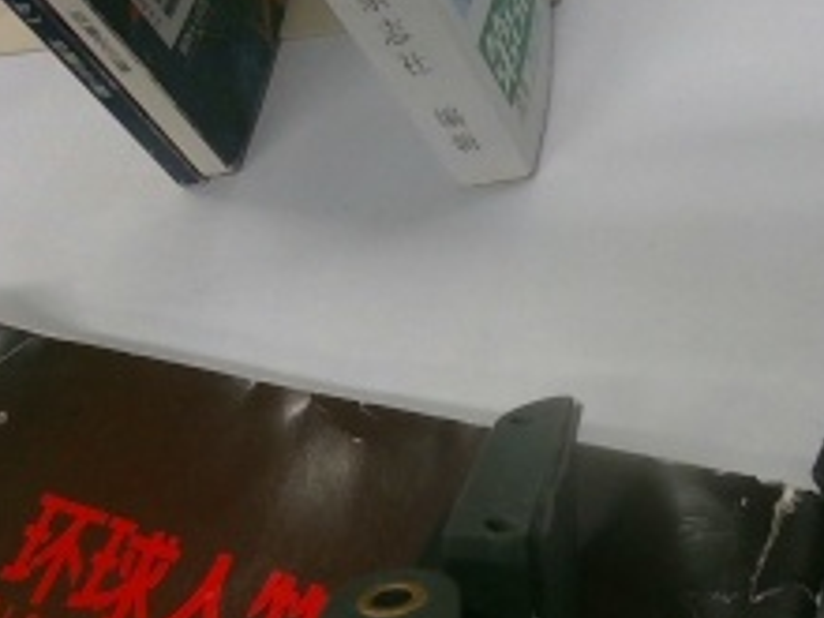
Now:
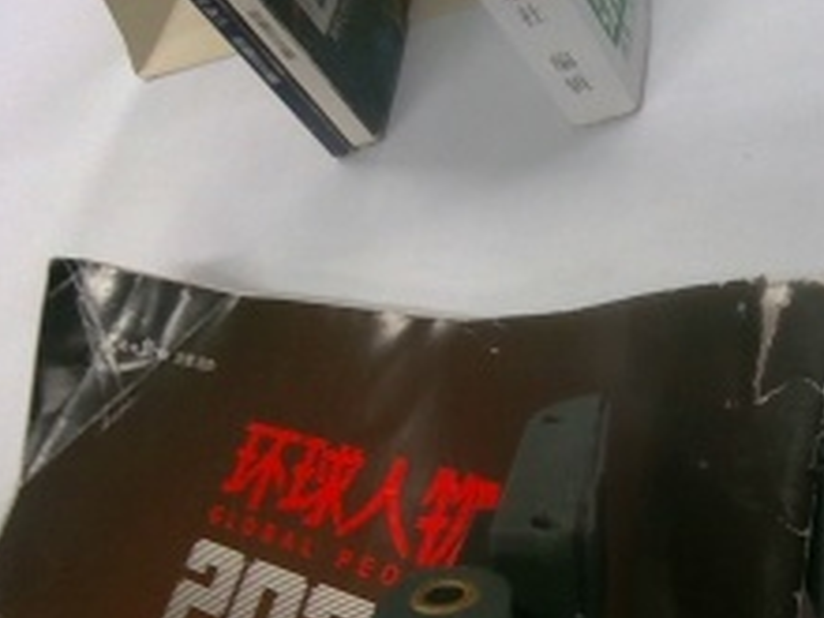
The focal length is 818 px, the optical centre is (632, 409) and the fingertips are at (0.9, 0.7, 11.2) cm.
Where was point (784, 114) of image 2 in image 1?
[696, 198]
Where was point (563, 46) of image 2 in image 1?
[450, 101]
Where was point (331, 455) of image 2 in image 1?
[141, 543]
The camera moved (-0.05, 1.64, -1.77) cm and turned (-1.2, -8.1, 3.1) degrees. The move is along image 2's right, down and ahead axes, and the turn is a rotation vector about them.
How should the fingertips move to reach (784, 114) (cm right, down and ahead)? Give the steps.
Same point in image 1: (696, 198)
Lens distortion: small
Corrected for the turn = (696, 198) rotated by (1.2, 8.1, -3.1) degrees = (803, 169)
Parallax in y = 169 - 114 = 55 px
Pixels from centre = 169 - 409 = -240 px
Depth = (focal length * move down - pixels from centre * move ahead) / parallax = (818 * 1.64 - (-240) * (-1.77)) / 55 = (1341.52 - 424.8) / 55 = 916.72 / 55 = 16.7 cm
Right of the camera = (x - centre x) * depth / focal length = (784 - 632) * 16.7 / 818 = 3.1 cm
Down from the camera = (y - centre y) * depth / focal length = (114 - 409) * 16.7 / 818 = -6.0 cm
From the fingertips = (right, down, depth) - fingertips = (3.1, -6.0, 16.7) - (0.9, 0.7, 11.2) = (2.2, -6.7, 5.5) cm
If I closed now, would that point be between the fingertips? no
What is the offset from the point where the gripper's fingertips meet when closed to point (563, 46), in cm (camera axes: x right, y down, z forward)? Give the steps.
Same point in image 1: (450, 101)
Lens distortion: small
Corrected for the turn = (450, 101) rotated by (1.2, 8.1, -3.1) degrees = (551, 96)
Parallax in y = 96 - 46 = 50 px
Pixels from centre = 96 - 409 = -313 px
Depth = (focal length * move down - pixels from centre * move ahead) / parallax = (818 * 1.64 - (-313) * (-1.77)) / 50 = (1341.52 - 554.01) / 50 = 787.51 / 50 = 15.8 cm
Right of the camera = (x - centre x) * depth / focal length = (563 - 632) * 15.8 / 818 = -1.3 cm
Down from the camera = (y - centre y) * depth / focal length = (46 - 409) * 15.8 / 818 = -7.0 cm
From the fingertips = (right, down, depth) - fingertips = (-1.3, -7.0, 15.8) - (0.9, 0.7, 11.2) = (-2.2, -7.7, 4.6) cm
If I closed now, would that point be between the fingertips? no
